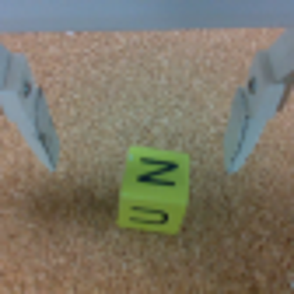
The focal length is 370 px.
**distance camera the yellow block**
About 7.4 in

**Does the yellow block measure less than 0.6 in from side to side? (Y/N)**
N

